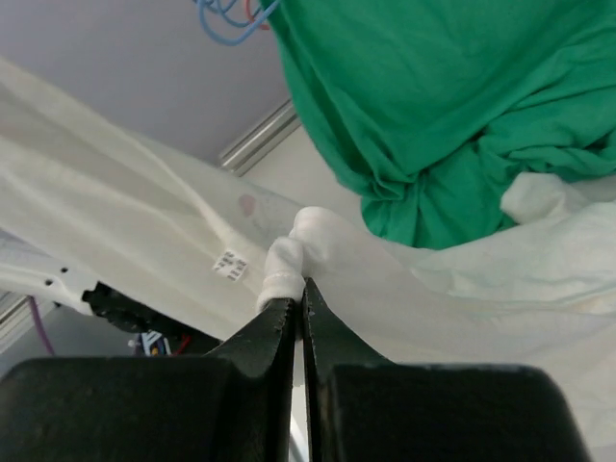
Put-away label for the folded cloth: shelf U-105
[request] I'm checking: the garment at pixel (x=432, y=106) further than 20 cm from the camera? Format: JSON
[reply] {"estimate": true}
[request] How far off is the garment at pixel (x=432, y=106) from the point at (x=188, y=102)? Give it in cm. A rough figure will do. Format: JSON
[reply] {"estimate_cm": 44}
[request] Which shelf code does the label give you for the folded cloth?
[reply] U-105
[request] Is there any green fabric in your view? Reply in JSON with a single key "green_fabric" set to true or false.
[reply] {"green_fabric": true}
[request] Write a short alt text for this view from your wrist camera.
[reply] A black gripper holds bunched pale fabric, with more cloth lying nearby.
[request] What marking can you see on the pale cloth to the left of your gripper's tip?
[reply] A small black-and-white printed patch
